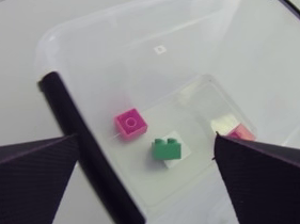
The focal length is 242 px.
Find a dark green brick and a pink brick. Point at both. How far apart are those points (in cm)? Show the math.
Dark green brick: at (166, 149), depth: about 29.1 cm
Pink brick: at (131, 122), depth: about 30.7 cm
Gap across the image: about 5.4 cm
Depth gap = 30.7 - 29.1 = 1.6 cm
Distance = sqrt(gap across the image^2 + depth gap^2) = sqrt(5.4^2 + 1.6^2) = 5.6 cm
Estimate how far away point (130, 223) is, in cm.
10.0
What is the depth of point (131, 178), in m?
0.283
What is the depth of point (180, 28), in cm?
25.5
